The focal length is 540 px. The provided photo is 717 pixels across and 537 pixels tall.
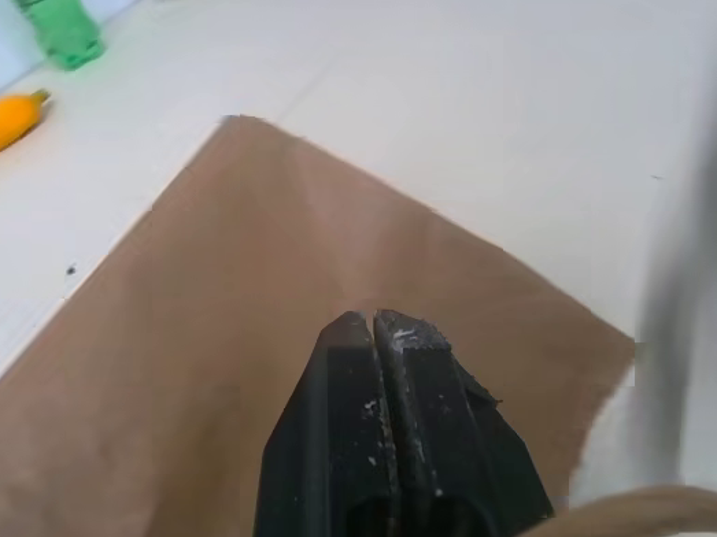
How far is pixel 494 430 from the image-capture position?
6.6cm

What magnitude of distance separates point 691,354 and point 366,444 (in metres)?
0.180

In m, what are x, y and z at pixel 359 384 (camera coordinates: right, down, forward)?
(0.000, 0.015, 0.070)

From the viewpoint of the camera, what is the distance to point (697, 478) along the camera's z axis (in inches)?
6.67

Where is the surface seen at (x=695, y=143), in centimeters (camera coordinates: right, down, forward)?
(16.0, -6.0, 26.6)

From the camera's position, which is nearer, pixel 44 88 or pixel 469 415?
pixel 469 415

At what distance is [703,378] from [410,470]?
173mm

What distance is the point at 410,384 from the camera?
2.67 inches

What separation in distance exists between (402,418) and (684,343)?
0.176 meters

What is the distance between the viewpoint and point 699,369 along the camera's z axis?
193 millimetres

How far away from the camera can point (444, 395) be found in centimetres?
6.7

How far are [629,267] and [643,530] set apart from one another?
0.173m

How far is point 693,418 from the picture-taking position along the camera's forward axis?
0.598ft

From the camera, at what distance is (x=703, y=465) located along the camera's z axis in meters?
0.172

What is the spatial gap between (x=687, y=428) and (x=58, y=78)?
2.031 ft

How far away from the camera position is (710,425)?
180 millimetres

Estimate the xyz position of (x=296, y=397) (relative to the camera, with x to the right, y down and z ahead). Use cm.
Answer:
(-0.8, 1.7, 7.1)

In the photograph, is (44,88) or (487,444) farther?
(44,88)

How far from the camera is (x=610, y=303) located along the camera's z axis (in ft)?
0.707
